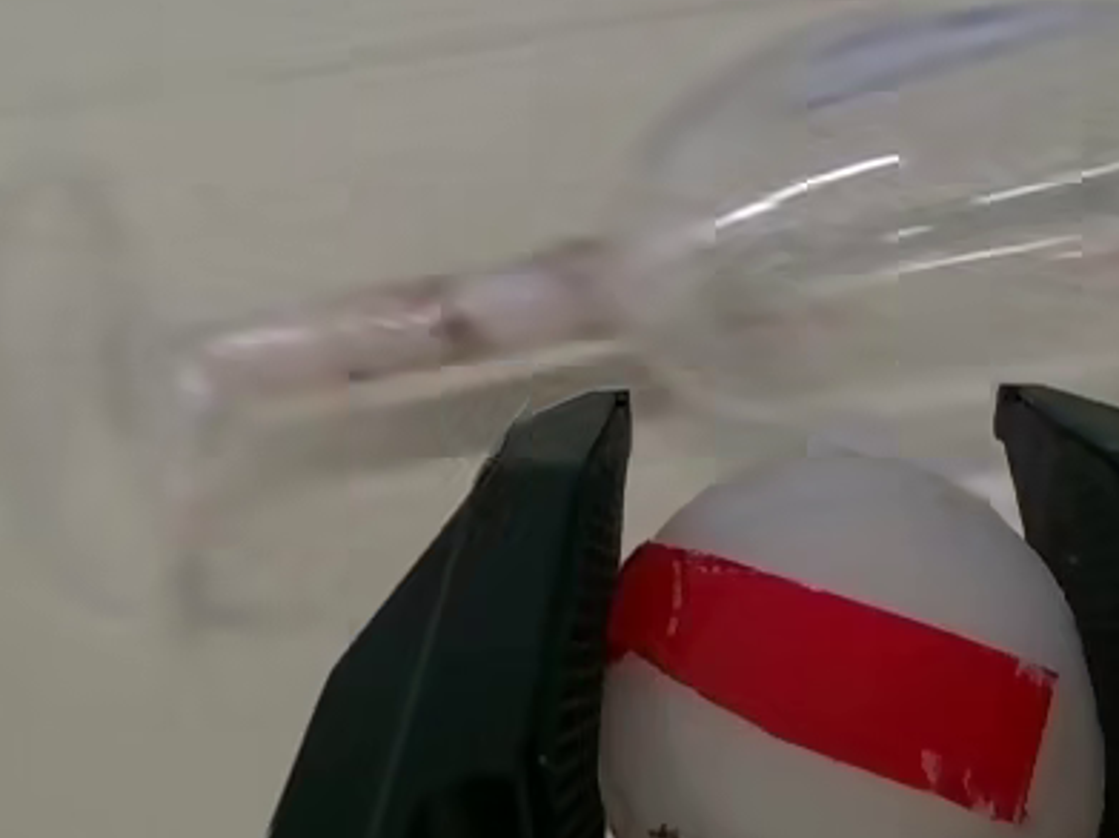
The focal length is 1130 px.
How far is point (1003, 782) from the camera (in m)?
0.067
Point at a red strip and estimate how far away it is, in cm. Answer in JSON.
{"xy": [859, 684], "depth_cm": 6.8}
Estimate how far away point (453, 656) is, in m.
0.063
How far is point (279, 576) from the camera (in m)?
0.180
